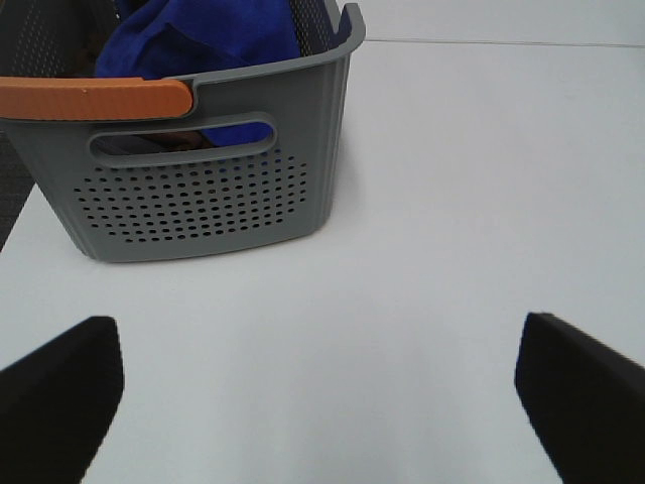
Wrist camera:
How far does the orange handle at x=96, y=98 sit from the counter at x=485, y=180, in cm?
38.3 centimeters

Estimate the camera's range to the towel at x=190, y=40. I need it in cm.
45.6 centimeters

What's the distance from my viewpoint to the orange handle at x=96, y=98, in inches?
11.5 inches

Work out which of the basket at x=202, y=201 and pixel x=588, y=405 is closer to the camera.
pixel x=588, y=405

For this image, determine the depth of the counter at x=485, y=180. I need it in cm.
52.3 centimeters

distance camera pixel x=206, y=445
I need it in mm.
343 millimeters

